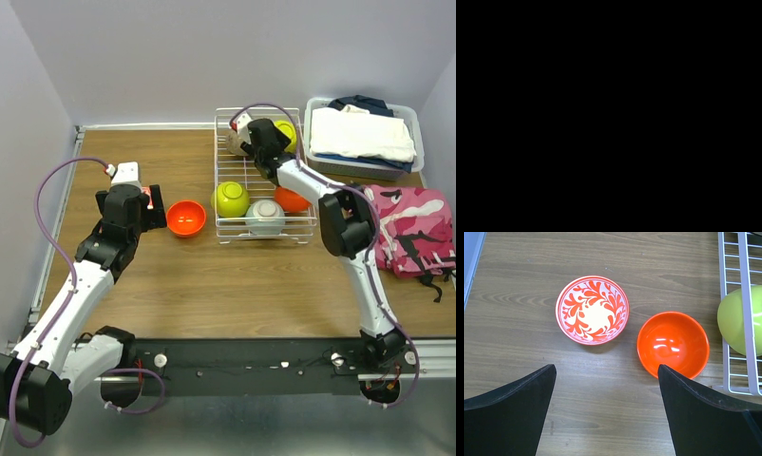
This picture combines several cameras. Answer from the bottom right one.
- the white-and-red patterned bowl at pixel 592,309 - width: 11.4 centimeters.
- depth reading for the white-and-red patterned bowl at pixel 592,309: 32.7 centimeters.
